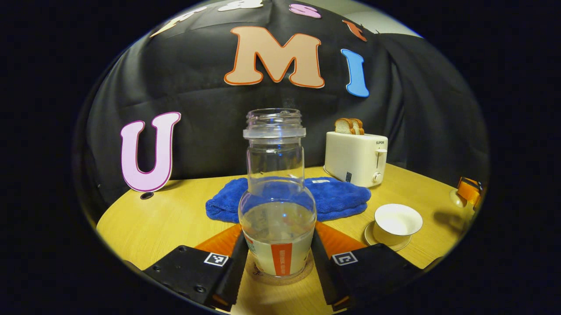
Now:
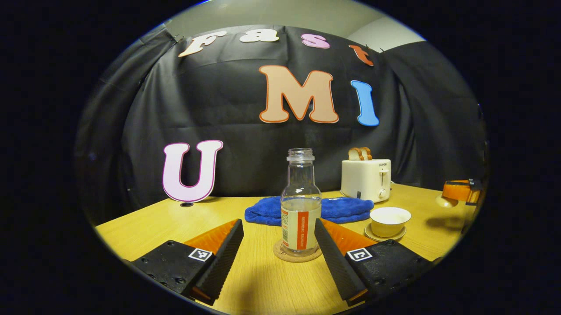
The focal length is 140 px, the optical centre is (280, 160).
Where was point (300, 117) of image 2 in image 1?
[276, 79]
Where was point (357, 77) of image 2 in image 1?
[348, 47]
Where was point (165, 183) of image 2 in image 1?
[124, 171]
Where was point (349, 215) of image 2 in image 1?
[341, 210]
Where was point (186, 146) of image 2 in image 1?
[142, 124]
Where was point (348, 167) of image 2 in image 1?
[335, 140]
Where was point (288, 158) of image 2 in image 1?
[247, 133]
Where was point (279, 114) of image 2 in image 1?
[250, 75]
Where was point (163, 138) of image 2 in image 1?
[120, 120]
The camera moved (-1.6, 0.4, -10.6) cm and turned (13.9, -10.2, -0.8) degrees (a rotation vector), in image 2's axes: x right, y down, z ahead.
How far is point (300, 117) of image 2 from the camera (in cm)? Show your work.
Match in image 1: (276, 79)
Lens distortion: too large to triangulate
Estimated depth ≈ 54.4 cm
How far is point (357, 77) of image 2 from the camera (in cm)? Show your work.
Match in image 1: (348, 47)
Lens distortion: too large to triangulate
Estimated depth ≈ 56.0 cm
